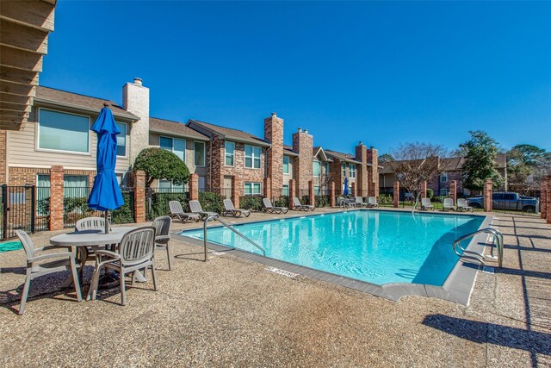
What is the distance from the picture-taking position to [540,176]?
135 ft

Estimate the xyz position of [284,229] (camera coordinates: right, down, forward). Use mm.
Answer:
(475, 2396, 13391)

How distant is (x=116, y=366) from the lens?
2428 millimetres

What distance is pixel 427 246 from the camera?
34.1ft

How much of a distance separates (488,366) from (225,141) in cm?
1948

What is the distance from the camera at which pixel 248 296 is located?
13.4 feet

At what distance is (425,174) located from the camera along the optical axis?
29344mm

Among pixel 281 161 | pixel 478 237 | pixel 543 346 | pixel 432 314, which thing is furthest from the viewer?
pixel 281 161

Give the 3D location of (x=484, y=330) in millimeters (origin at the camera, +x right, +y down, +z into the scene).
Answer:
(2474, 1734, 3021)

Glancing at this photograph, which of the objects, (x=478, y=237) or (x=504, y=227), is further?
(x=504, y=227)

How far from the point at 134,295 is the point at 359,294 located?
3654 millimetres

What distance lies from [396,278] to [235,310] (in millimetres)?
5008

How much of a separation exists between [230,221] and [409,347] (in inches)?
480

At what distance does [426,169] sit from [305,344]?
32.0 m

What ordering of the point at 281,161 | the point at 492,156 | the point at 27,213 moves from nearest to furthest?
the point at 27,213 → the point at 281,161 → the point at 492,156

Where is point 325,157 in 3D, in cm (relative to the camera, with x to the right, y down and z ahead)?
(573, -309, 2952)

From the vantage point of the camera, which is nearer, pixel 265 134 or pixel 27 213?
pixel 27 213

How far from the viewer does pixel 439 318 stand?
131 inches

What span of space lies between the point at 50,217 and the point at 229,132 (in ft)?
46.4

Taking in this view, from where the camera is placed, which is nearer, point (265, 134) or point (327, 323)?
point (327, 323)

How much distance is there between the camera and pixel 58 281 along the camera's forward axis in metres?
4.76

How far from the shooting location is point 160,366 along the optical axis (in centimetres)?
243

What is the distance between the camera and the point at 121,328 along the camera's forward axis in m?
3.11
